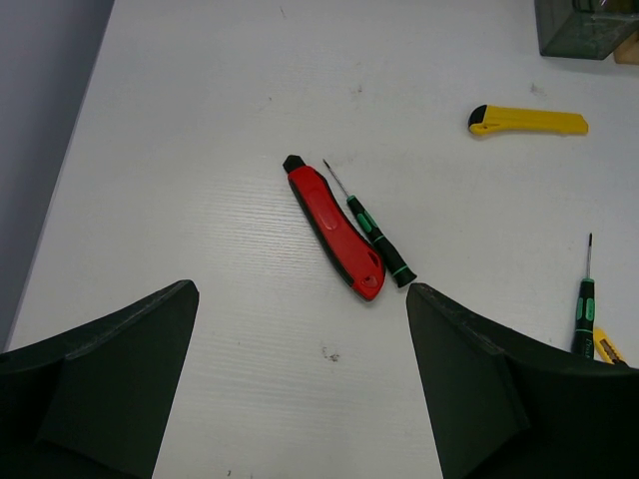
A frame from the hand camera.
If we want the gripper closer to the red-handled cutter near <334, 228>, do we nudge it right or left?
right
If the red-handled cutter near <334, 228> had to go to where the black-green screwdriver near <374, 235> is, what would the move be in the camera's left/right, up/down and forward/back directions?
0.036 m to the right / 0.006 m down / 0.007 m forward
